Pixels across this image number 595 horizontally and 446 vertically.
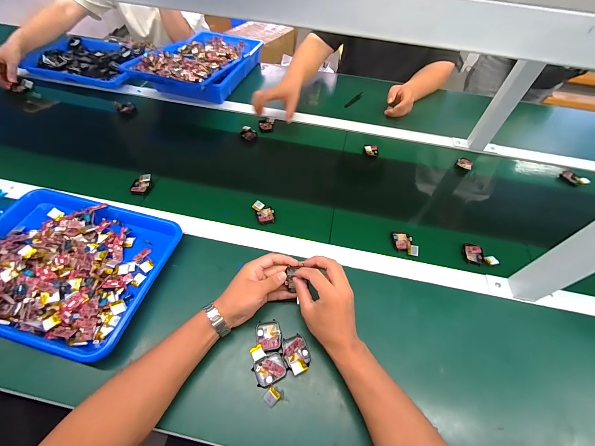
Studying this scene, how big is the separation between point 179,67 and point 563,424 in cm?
101.7

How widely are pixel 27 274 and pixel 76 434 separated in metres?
0.26

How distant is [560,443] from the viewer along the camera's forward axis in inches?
14.52

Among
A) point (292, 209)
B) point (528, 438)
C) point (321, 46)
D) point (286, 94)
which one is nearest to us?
point (528, 438)

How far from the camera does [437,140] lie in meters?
0.78

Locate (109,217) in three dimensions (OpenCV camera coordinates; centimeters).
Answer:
(-36.1, -1.1, 53.1)

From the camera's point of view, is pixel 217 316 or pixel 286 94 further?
pixel 286 94

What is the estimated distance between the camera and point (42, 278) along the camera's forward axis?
429 mm

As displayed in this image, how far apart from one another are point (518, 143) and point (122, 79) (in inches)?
52.69

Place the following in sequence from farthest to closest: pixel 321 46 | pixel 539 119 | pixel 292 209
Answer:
pixel 539 119 > pixel 321 46 > pixel 292 209

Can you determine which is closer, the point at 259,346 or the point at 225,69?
the point at 259,346

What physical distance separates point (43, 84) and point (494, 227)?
1693 millimetres

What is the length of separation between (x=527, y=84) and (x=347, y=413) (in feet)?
2.41

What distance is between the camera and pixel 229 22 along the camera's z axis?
2.17 metres

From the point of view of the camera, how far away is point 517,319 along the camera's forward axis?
1.514 ft

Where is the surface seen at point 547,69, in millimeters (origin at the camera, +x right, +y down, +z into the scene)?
(854, -523, 943)

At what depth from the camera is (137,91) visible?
2.654 ft

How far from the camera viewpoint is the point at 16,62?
2.511 ft

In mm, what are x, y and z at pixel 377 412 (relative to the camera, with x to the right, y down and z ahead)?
(98, 230, 336)

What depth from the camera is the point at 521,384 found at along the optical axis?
40.7cm

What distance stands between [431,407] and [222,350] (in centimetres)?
31.1

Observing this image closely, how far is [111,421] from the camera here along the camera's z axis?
319mm

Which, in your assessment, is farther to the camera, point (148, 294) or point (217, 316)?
point (148, 294)
